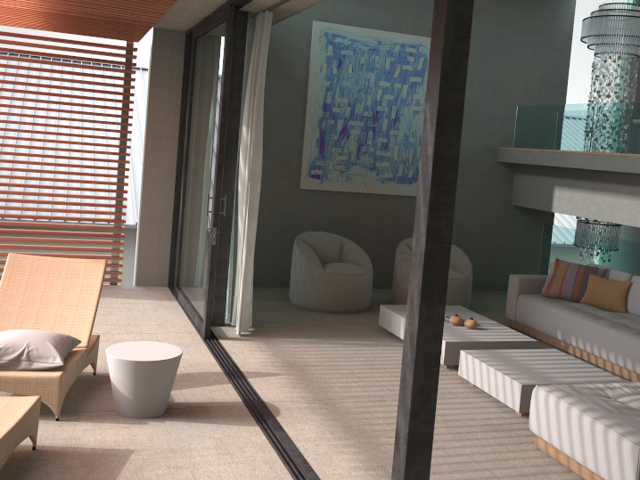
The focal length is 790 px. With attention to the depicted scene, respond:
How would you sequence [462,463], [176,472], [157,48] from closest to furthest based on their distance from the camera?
1. [176,472]
2. [462,463]
3. [157,48]

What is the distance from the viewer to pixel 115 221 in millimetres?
9158

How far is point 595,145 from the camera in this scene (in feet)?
28.9

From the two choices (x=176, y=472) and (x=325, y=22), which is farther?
(x=325, y=22)

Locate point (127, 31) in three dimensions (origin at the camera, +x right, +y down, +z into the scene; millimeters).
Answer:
(-1962, -2125, 8043)

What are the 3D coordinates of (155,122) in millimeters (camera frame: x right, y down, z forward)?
(-1879, -1349, 9077)

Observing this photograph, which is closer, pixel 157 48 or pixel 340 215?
pixel 157 48

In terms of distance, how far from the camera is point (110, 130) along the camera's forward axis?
8.99 meters

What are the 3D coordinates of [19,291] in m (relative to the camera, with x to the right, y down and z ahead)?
(-2.11, 0.36, 5.71)

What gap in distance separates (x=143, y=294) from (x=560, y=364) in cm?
474

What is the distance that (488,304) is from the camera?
9.74 metres

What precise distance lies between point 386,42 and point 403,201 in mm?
2044

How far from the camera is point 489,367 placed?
584cm

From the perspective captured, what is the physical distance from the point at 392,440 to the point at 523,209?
648 centimetres

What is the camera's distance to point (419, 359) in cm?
329

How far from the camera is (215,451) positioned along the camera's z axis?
15.2 feet

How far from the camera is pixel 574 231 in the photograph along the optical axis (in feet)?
33.2

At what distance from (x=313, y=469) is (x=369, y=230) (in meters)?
5.88

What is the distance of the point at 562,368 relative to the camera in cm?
595

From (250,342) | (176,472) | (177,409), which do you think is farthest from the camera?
(250,342)

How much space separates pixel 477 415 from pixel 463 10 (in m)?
3.24

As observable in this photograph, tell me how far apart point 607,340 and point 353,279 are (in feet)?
9.05

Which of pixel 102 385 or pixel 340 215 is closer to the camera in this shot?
pixel 102 385
